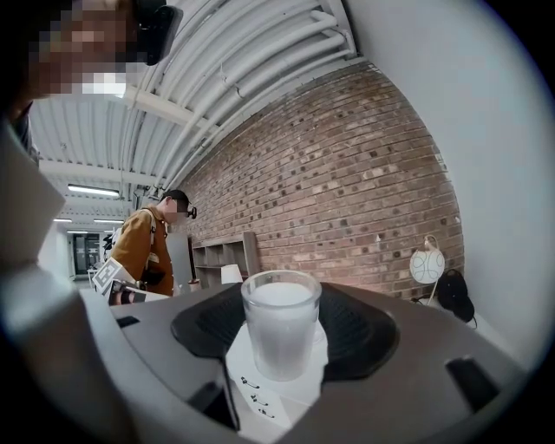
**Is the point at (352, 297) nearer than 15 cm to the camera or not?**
Yes

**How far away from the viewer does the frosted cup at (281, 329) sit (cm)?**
Around 7.5 cm

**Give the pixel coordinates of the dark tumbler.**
Dark tumbler not visible

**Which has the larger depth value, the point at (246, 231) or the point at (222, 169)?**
The point at (222, 169)

